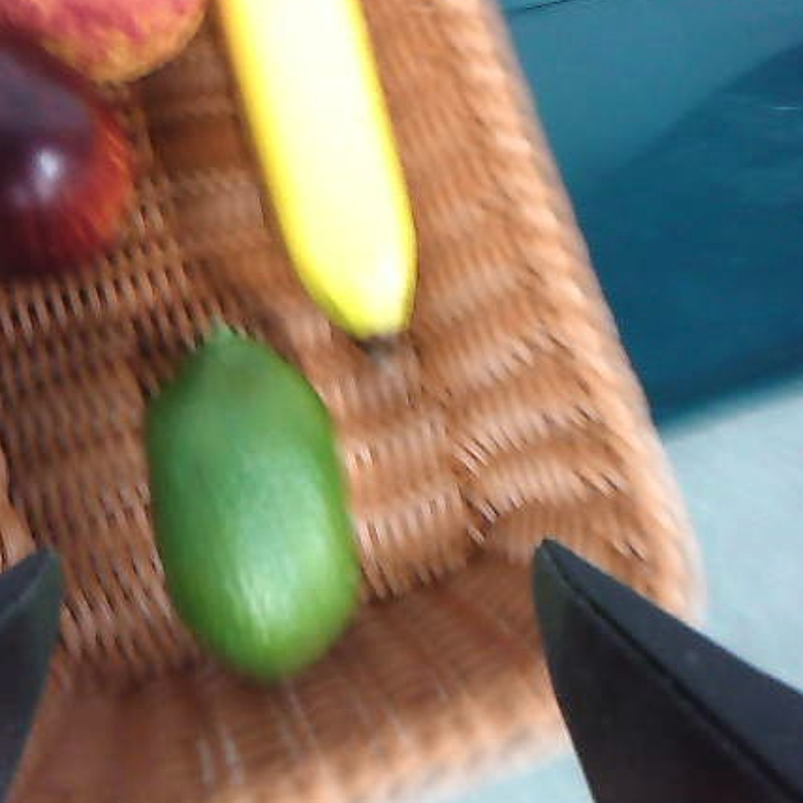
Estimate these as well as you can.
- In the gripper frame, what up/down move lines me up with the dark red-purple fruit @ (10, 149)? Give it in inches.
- In the gripper's own frame, the vertical correction needed to align with the dark red-purple fruit @ (10, 149) is 1.9 inches up.
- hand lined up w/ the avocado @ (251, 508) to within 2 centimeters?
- no
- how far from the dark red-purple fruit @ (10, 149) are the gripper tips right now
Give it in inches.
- Straight-line range from the fingertips to the dark red-purple fruit @ (10, 149): 5.3 inches.
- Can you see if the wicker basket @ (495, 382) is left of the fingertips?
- no
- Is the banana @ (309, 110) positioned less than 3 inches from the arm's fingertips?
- no
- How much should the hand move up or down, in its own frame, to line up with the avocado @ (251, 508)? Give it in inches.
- The up/down move of the end effector in its own frame that lines it up with the avocado @ (251, 508) is 1.2 inches down.
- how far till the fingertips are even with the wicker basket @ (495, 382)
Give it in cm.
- To be level with the wicker basket @ (495, 382), the gripper must still advance 12.3 centimeters.
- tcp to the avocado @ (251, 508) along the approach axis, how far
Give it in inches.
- In the gripper's forward direction, the gap from the tips to the avocado @ (251, 508) measures 2.8 inches.
